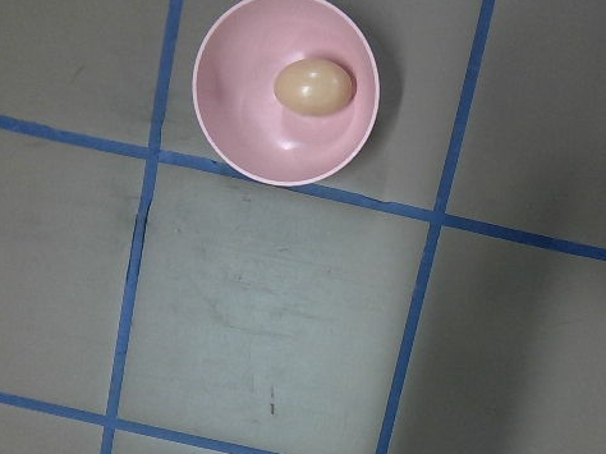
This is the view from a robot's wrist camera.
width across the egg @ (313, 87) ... 4.0 cm
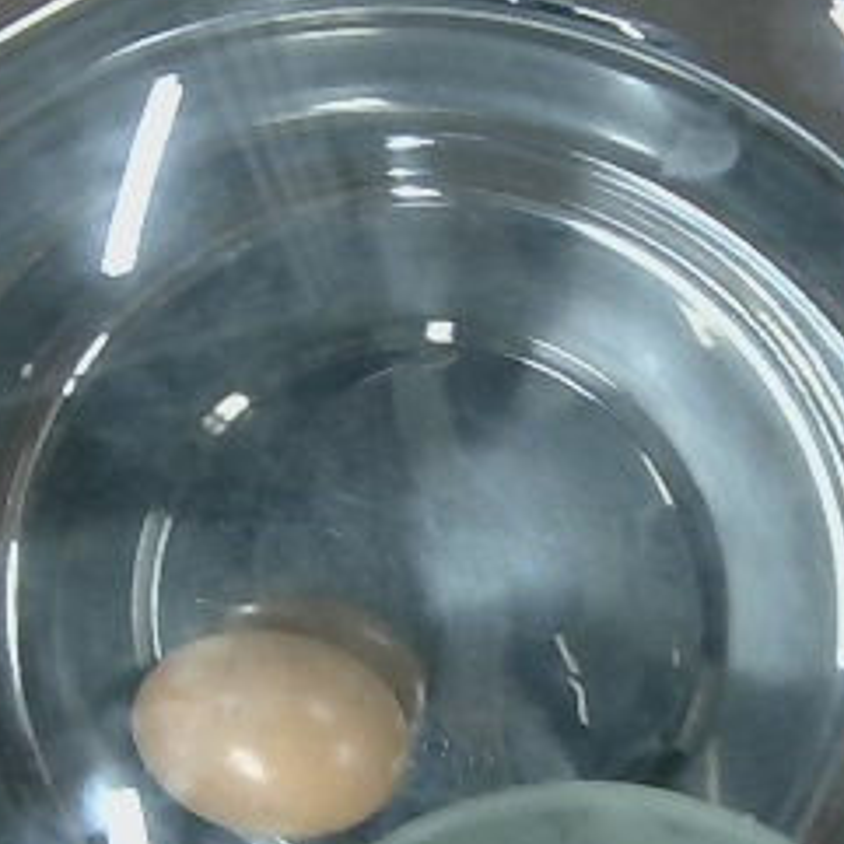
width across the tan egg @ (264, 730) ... 4.9 cm
